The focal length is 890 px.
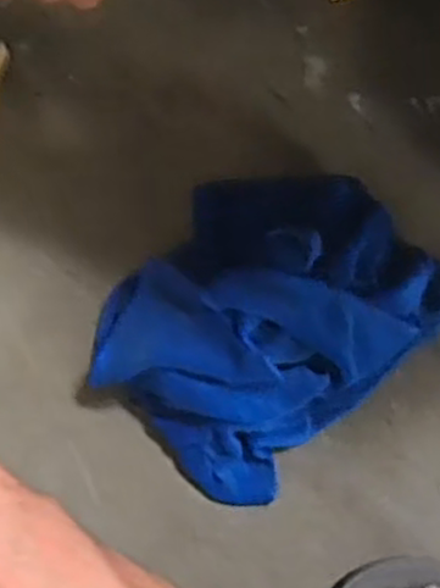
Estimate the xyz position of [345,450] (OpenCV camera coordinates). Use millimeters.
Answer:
(85, 107, 599)

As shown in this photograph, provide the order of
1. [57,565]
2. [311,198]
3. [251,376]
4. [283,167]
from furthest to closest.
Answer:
[283,167] → [311,198] → [251,376] → [57,565]

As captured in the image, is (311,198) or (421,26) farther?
(421,26)

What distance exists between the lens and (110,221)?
638mm

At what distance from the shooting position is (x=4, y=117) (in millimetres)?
646

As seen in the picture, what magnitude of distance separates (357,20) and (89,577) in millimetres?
473

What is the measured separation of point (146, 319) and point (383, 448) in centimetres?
18.3

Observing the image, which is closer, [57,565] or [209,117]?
[57,565]

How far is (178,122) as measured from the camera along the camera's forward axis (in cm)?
65.2

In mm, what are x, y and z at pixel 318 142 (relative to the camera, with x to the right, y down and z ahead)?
(72, -110, 649)

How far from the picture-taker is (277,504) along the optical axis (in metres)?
0.596

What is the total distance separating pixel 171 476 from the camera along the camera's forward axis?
601mm

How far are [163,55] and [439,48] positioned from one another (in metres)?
0.201

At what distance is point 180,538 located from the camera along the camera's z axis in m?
0.593

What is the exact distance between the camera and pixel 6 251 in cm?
63.1

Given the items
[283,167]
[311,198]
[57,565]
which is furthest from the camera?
[283,167]

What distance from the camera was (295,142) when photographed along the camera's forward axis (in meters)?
0.650

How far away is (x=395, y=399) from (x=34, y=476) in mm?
248

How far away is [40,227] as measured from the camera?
24.99 inches

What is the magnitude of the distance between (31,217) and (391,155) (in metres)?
0.261

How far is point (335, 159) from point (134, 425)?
237mm

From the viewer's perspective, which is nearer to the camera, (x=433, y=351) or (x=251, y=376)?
(x=251, y=376)

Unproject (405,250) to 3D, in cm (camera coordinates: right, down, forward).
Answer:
(12.4, -2.9, 59.1)
